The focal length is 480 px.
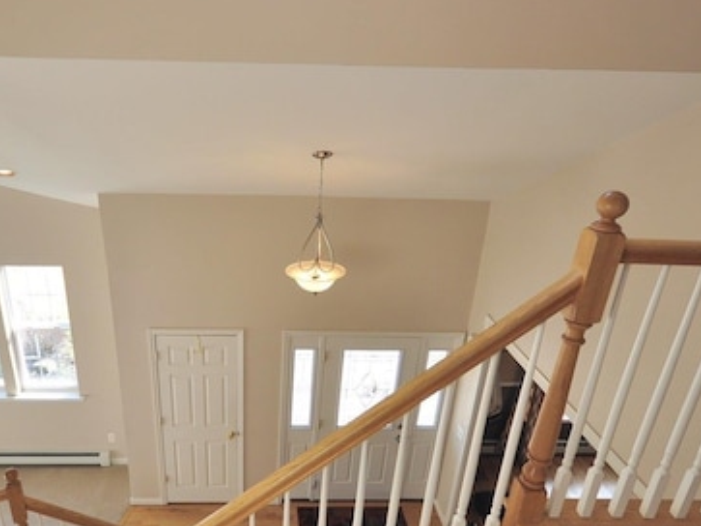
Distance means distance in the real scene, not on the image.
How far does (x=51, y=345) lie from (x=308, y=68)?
4426 millimetres

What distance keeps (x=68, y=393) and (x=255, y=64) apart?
4.55 m

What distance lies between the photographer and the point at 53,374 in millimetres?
4582

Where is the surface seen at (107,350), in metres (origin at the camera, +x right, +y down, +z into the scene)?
(-2.47, 0.89, 4.47)

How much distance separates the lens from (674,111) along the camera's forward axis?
225 centimetres

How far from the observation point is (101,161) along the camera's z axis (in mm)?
2553

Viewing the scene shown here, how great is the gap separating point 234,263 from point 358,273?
1048mm

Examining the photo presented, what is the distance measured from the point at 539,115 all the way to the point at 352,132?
2.42ft

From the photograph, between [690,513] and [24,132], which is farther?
[24,132]

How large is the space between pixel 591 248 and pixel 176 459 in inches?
166

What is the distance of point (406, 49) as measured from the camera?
5.19ft

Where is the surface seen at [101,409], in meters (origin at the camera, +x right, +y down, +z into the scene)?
(-2.65, 1.55, 4.62)

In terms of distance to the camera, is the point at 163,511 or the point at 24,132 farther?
the point at 163,511

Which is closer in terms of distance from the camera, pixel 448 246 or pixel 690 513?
pixel 690 513

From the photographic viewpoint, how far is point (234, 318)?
4042 millimetres

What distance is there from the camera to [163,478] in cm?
424

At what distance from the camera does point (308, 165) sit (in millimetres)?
2830

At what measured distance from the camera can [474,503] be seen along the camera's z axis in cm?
470

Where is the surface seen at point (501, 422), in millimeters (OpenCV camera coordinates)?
(1597, 1784, 5504)

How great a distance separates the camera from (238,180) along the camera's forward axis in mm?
3328

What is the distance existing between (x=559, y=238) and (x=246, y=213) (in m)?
2.20

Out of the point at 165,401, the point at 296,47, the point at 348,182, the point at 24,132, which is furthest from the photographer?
the point at 165,401

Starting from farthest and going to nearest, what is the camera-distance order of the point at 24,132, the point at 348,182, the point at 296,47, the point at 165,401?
1. the point at 165,401
2. the point at 348,182
3. the point at 24,132
4. the point at 296,47
